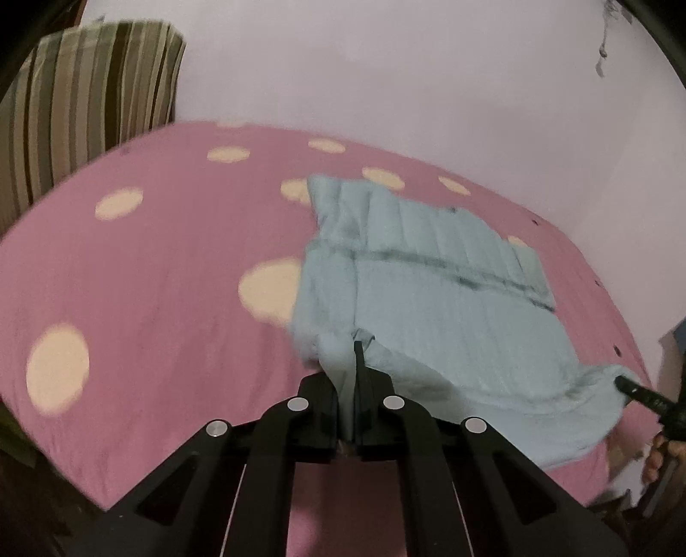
The spot at pixel 429,195 farther than the pale blue garment at 429,291 by? Use a full sentence.
Answer:
The distance from the camera to the spot at pixel 429,195 exceeds that to the pale blue garment at 429,291 by 29.4 cm.
Which of these is closer to the viewer: the spot at pixel 138,272 or the spot at pixel 154,447? Use a full sentence.
Answer:
Out of the spot at pixel 138,272 and the spot at pixel 154,447, closest to the camera is the spot at pixel 154,447.
Which is farther from the spot the photo was taken from, the spot at pixel 368,134 or the pink spotted bed sheet at 150,266? Use a full sentence.
Answer:
Between the spot at pixel 368,134 and the pink spotted bed sheet at 150,266, the more distant from the lens is the spot at pixel 368,134.
Camera distance of the spot at pixel 299,98? Use a full sentence.
Answer:
The depth of the spot at pixel 299,98 is 72.6 cm.
camera-to-spot at pixel 353,189 minus camera-to-spot at pixel 181,349? Use a full sentence.
Answer:
How much farther the spot at pixel 353,189 is than the spot at pixel 181,349 from the camera: 27.1 cm.
